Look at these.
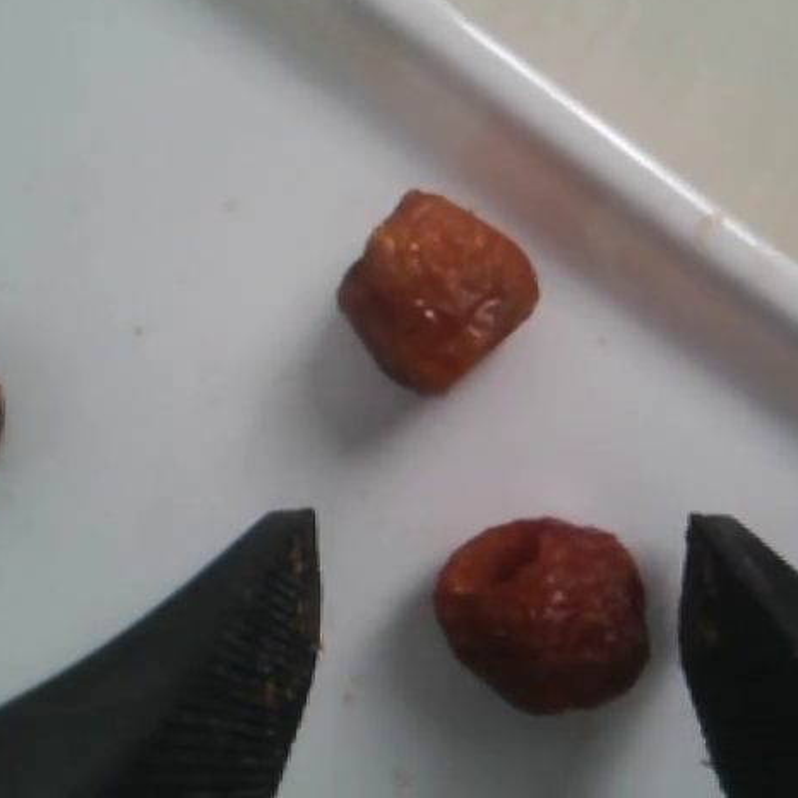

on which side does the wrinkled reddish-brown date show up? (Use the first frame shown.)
Right
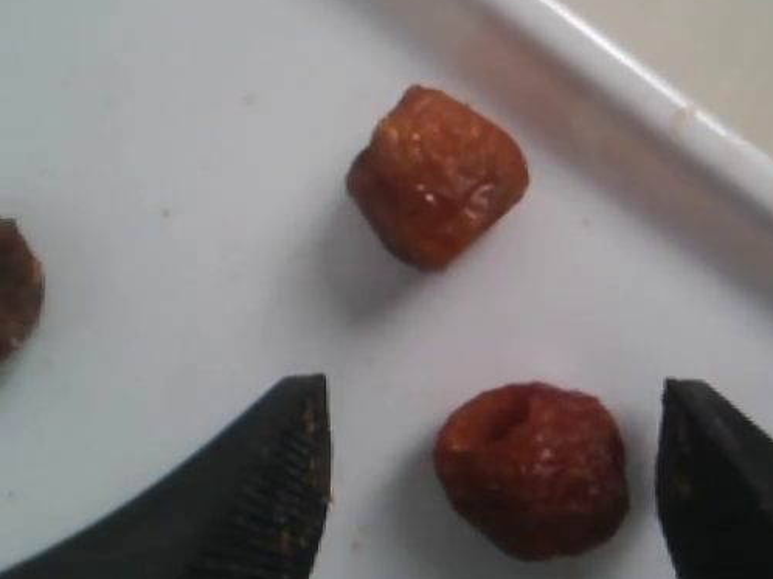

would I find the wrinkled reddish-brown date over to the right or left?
Right
